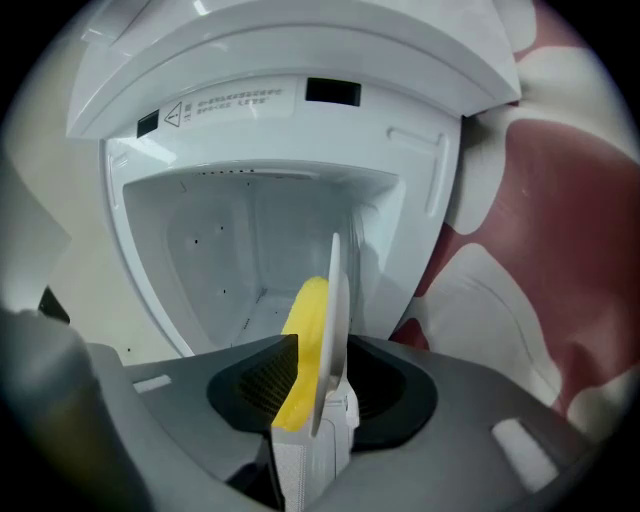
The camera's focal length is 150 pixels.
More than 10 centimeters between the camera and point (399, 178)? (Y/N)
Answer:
N
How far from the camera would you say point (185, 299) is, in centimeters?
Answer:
approximately 13.1 centimeters
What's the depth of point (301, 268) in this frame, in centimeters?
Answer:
approximately 38.2 centimeters
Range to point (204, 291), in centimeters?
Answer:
approximately 16.9 centimeters
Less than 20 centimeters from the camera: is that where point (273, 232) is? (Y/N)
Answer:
N
